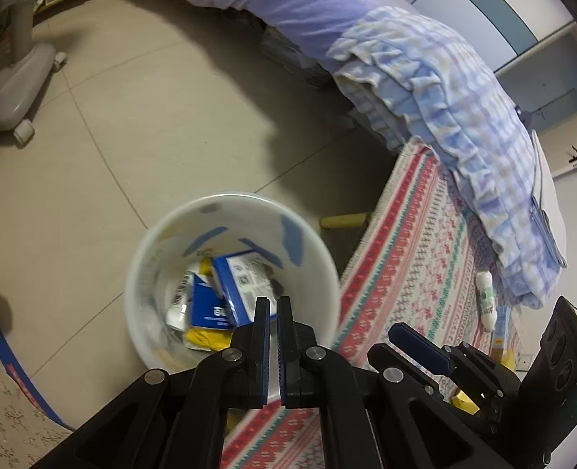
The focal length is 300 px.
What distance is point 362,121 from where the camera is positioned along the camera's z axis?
0.825 m

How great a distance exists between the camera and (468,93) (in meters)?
0.331

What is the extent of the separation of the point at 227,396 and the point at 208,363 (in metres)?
0.012

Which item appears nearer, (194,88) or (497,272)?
(497,272)

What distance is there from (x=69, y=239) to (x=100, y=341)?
0.728 feet

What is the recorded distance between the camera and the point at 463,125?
349 millimetres

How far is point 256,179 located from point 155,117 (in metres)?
0.308

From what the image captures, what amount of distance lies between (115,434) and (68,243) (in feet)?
1.801

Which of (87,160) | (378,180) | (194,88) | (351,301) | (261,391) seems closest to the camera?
(261,391)

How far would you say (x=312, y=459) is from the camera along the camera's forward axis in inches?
7.32

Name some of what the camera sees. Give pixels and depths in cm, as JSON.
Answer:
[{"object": "small white bottle", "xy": [487, 302], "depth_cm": 35.8}, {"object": "white bin", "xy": [147, 259], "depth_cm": 19.9}, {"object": "yellow wrapper", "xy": [206, 338], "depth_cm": 29.5}, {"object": "patterned rug", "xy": [423, 251], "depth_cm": 31.2}, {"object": "tiled floor", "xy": [159, 129], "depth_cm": 54.3}, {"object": "hanging checked bedding", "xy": [463, 101], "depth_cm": 33.9}]

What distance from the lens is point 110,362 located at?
0.377m

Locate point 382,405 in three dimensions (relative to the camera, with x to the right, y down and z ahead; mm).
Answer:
(26, 45, 55)

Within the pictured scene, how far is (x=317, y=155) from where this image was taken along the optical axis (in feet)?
2.360

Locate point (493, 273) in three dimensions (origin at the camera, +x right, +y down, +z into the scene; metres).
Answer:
(0.436, 0.078, 0.419)

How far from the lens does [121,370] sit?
38.2cm

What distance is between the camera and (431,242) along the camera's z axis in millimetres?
325

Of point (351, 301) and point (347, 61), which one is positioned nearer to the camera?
point (351, 301)
